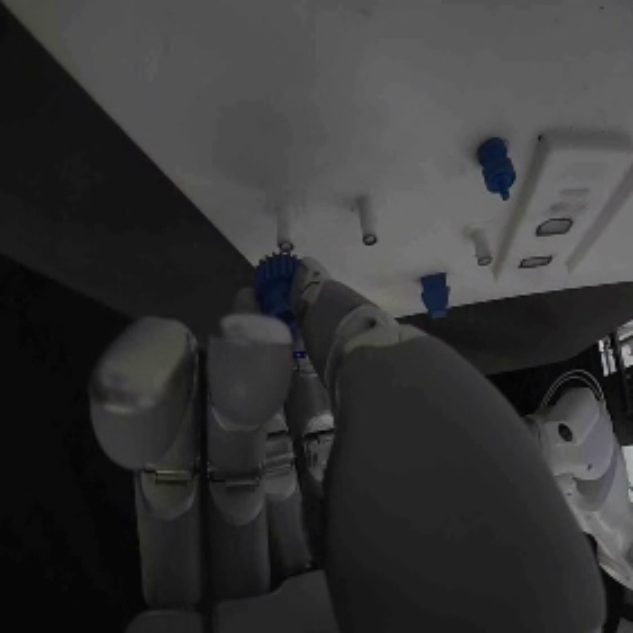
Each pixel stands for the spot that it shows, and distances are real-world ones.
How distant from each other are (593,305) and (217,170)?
393mm

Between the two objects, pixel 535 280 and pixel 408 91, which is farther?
pixel 535 280

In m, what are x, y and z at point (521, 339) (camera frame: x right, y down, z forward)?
(0.284, 0.016, 0.359)

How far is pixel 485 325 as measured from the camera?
1.017 feet

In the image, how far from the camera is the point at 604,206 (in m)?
0.126

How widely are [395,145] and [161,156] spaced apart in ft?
0.313

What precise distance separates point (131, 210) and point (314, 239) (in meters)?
0.099

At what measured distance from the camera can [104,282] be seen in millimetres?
186

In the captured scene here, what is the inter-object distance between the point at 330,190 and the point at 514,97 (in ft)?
0.283

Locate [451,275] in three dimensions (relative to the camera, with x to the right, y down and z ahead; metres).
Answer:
(0.100, -0.027, 0.212)

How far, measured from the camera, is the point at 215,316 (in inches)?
9.89

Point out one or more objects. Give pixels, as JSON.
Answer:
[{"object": "board", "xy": [510, 50]}]

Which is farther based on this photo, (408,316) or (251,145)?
(408,316)

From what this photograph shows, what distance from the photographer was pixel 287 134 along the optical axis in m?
0.114

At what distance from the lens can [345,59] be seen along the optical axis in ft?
0.294

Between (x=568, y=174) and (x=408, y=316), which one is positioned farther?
(x=408, y=316)

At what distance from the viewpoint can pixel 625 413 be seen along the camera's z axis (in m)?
0.906

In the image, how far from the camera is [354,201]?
148 millimetres
